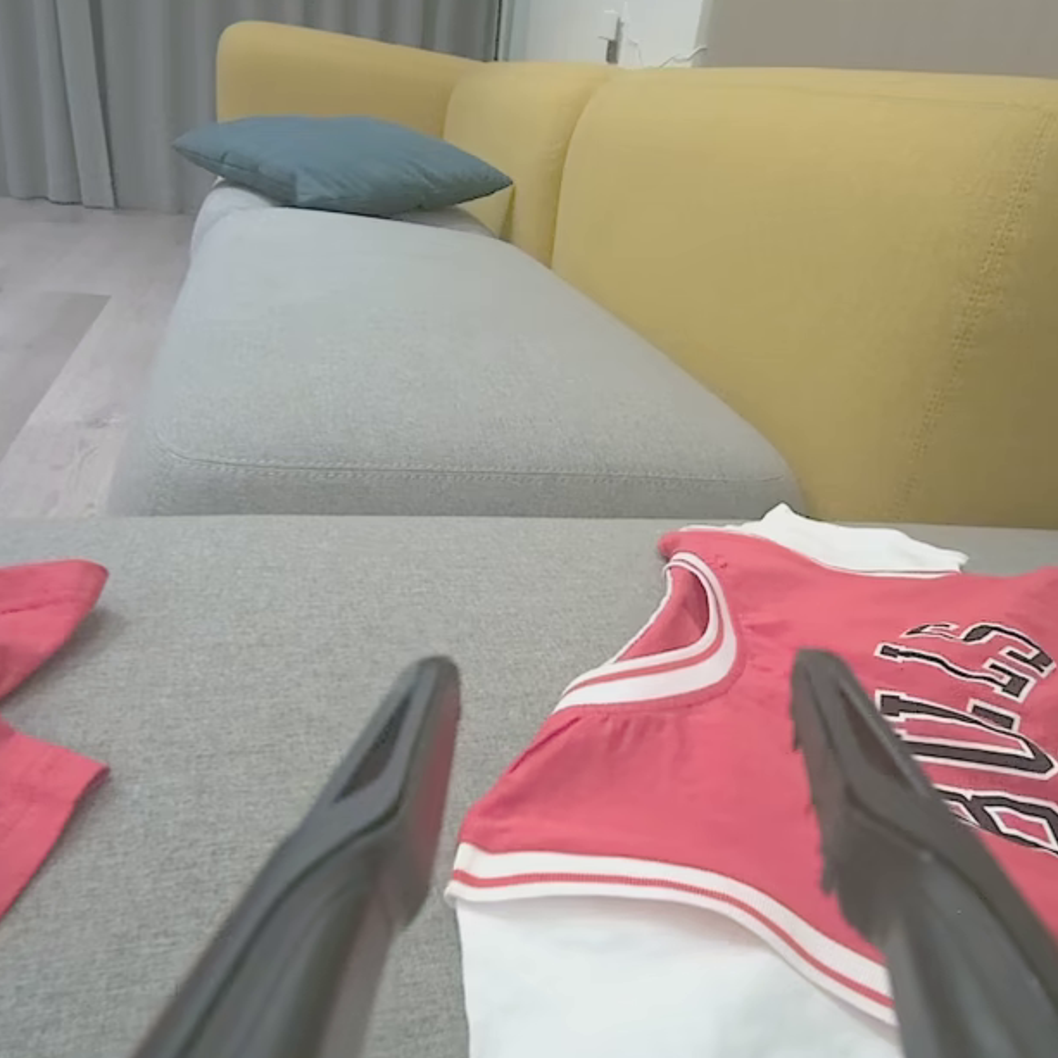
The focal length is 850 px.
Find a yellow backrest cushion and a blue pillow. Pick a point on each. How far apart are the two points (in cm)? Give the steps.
Yellow backrest cushion: pixel (922, 252), depth: about 68.0 cm
Blue pillow: pixel (363, 166), depth: about 151.7 cm
Gap across the image: about 87.8 cm
Depth gap = 151.7 - 68.0 = 83.7 cm
Distance = sqrt(gap across the image^2 + depth gap^2) = sqrt(87.8^2 + 83.7^2) = 121.3 cm
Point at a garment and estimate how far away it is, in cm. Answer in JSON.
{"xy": [639, 925], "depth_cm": 22.7}
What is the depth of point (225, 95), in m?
2.42
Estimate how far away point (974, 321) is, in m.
0.66
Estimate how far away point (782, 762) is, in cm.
28.4
